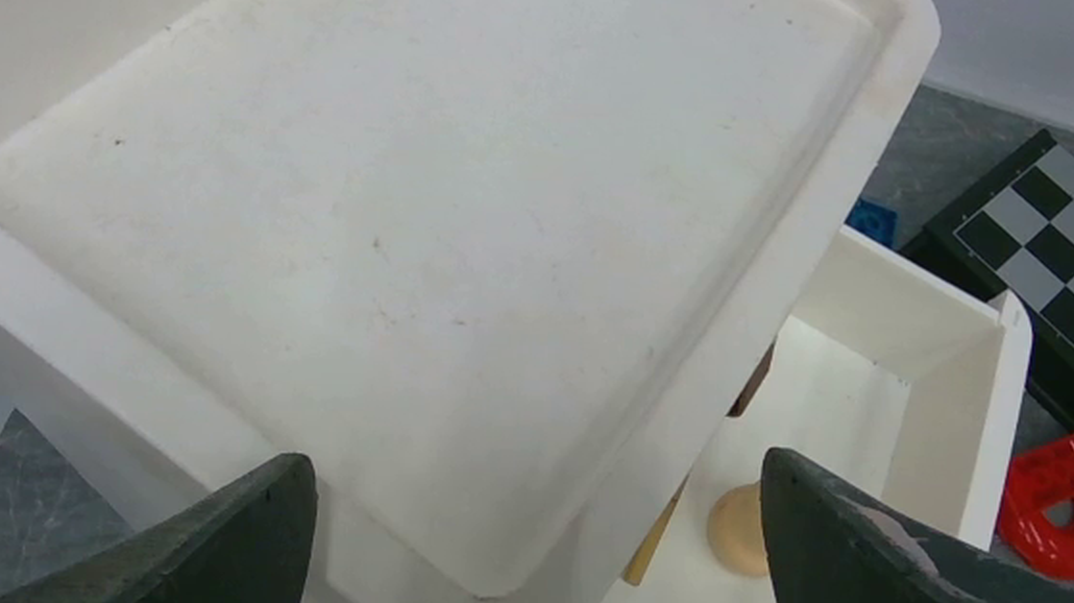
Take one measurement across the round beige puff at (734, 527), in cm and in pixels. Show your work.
True size ≈ 3.4 cm
Opposite edges: (730, 490), (740, 572)
Size in the image = √((740 − 730)² + (572 − 490)²) = 83 px
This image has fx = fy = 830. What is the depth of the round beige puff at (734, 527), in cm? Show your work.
Depth = focal length × true size / size in the image = 830 × 3.4 / 83 = 34.0 cm
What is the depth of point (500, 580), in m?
0.178
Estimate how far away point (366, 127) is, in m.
0.221
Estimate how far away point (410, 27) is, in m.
0.240
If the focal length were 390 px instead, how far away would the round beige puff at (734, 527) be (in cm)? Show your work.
Depth = focal length × true size / size in the image = 390 × 3.4 / 83 = 16.0 cm
